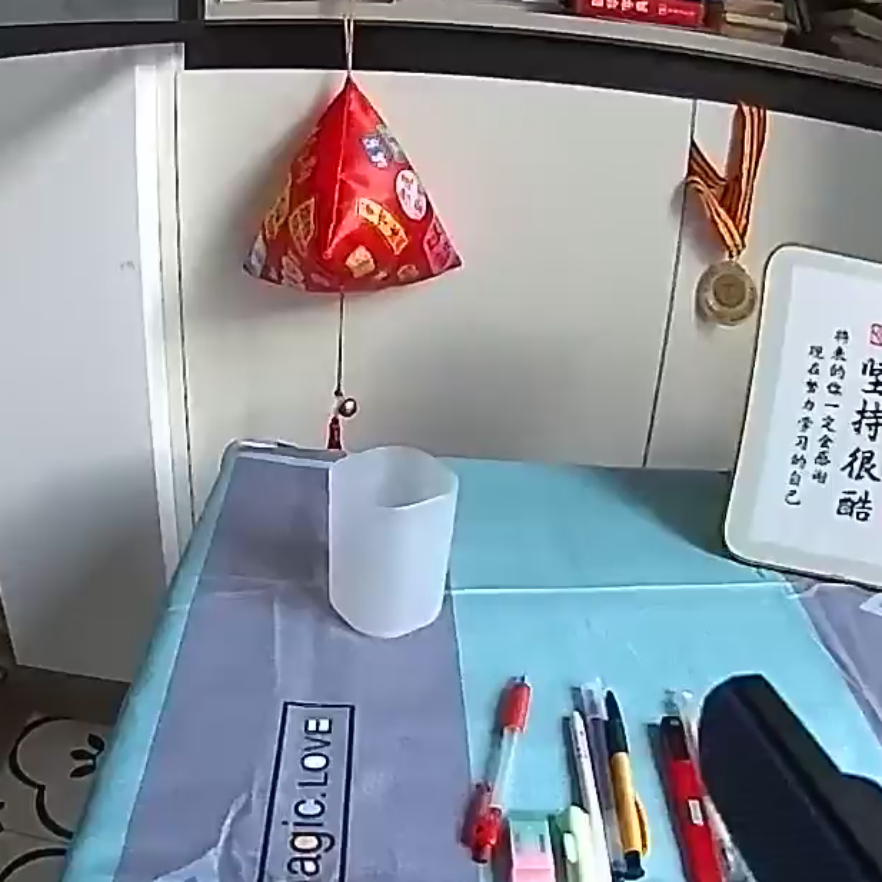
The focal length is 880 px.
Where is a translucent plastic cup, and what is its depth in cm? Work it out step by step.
Location: (375, 585)
Endpoints: (393, 446), (393, 636)
Apparent size = 636 - 446 = 190 px
Physical size ~ 11.7 cm
Distance from the camera = focal length * physical size / apparent size = 880 * 11.7 / 190 = 54.2 cm
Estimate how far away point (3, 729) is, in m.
1.09
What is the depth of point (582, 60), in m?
0.79
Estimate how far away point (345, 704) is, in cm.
47.2
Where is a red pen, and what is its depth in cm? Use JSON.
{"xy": [699, 849], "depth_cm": 36.9}
